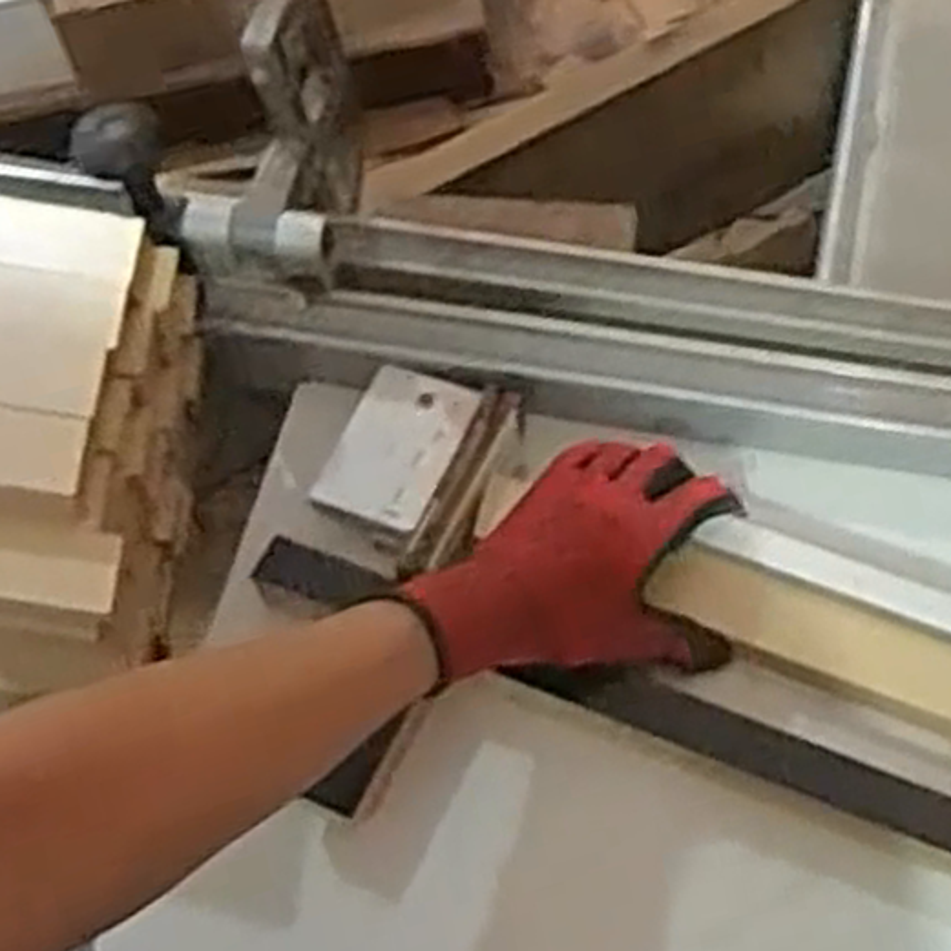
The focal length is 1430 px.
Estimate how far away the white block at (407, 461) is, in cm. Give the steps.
Edge pixels: (432, 376), (359, 520)
Real size ≈ 8.8 cm
Size in the image = sqrt((432 - 359)^2 + (520 - 376)^2) = 161 px
Distance from the camera = focal length * real size / size in the image = 1430 * 8.8 / 161 = 78.2 cm
